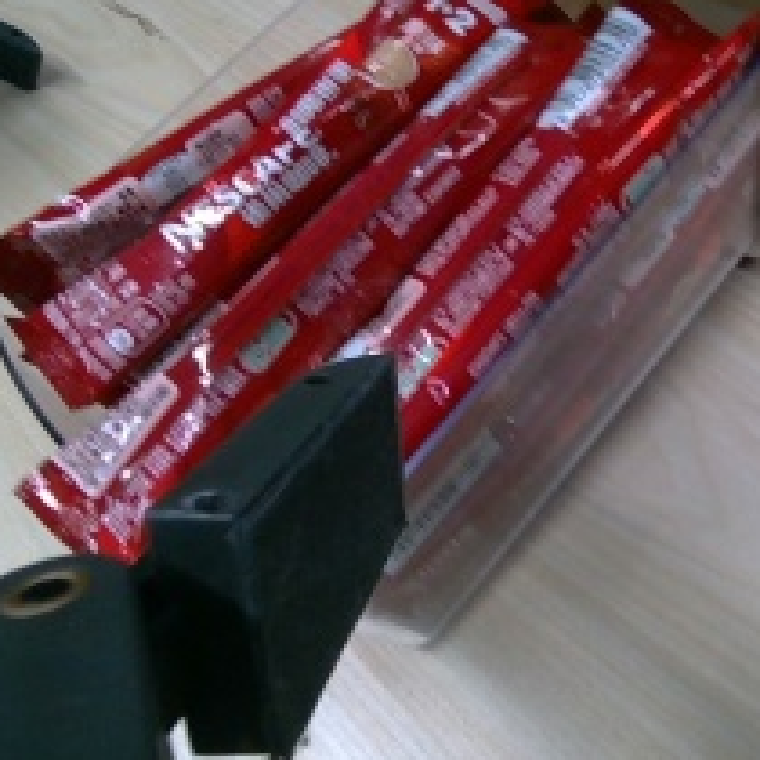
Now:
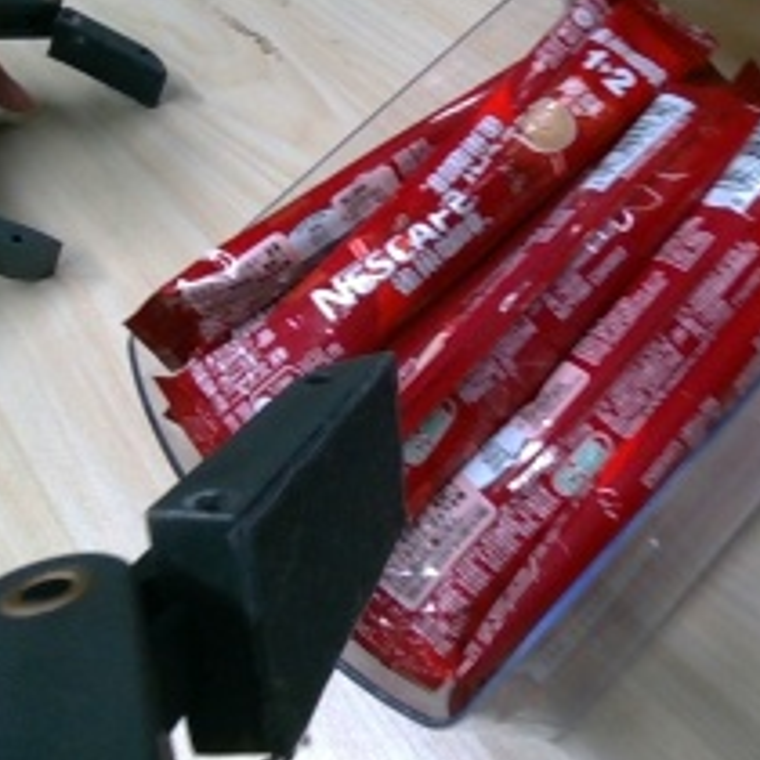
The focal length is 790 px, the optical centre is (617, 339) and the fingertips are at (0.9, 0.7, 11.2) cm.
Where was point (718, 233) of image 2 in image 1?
[545, 149]
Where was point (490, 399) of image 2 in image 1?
[333, 314]
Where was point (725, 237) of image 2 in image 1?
[551, 152]
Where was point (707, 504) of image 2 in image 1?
[551, 406]
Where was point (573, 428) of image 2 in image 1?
[413, 336]
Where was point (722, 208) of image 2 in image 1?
[549, 127]
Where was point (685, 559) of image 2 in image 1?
[538, 462]
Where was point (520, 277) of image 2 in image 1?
[356, 197]
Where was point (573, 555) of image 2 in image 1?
[406, 442]
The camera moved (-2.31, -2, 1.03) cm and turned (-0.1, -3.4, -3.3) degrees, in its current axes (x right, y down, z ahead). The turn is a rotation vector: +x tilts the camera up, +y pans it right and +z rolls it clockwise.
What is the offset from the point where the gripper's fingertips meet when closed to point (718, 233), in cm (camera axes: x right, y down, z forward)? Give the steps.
In image 1: (545, 149)
Lens distortion: small
Without the rotation = (545, 149) rotated by (0.1, 3.4, 3.3) degrees = (603, 146)
Parallax in x = 603 - 718 = -115 px
Pixels from centre = 603 - 617 = -14 px
Depth = (focal length · move right - pixels from centre · move ahead) / parallax = (790 · (-2.31) - (-14) · 1.03) / (-115) = (-1824.9 - (-14.42)) / (-115) = -1810.48 / (-115) = 15.7 cm
Right of the camera = (x - centre x) · depth / focal length = (718 - 617) · 15.7 / 790 = 2.0 cm
Down from the camera = (y - centre y) · depth / focal length = (233 - 339) · 15.7 / 790 = -2.1 cm
Offset = (right, down, depth) - fingertips = (2.0, -2.1, 15.7) - (0.9, 0.7, 11.2) = (1.1, -2.8, 4.5) cm
If I closed now, would that point be between the fingertips? no
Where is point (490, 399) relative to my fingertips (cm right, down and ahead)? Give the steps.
In image 1: (333, 314)
Lens distortion: small
Without the rotation = (333, 314) rotated by (0.1, 3.4, 3.3) degrees = (387, 298)
Parallax in x = 387 - 490 = -103 px
Pixels from centre = 387 - 617 = -230 px
Depth = (focal length · move right - pixels from centre · move ahead) / parallax = (790 · (-2.31) - (-230) · 1.03) / (-103) = (-1824.9 - (-236.9)) / (-103) = -1588 / (-103) = 15.4 cm
Right of the camera = (x - centre x) · depth / focal length = (490 - 617) · 15.4 / 790 = -2.5 cm
Down from the camera = (y - centre y) · depth / focal length = (399 - 339) · 15.4 / 790 = 1.2 cm
Offset = (right, down, depth) - fingertips = (-2.5, 1.2, 15.4) - (0.9, 0.7, 11.2) = (-3.4, 0.5, 4.2) cm
If I closed now, would that point be between the fingertips? no
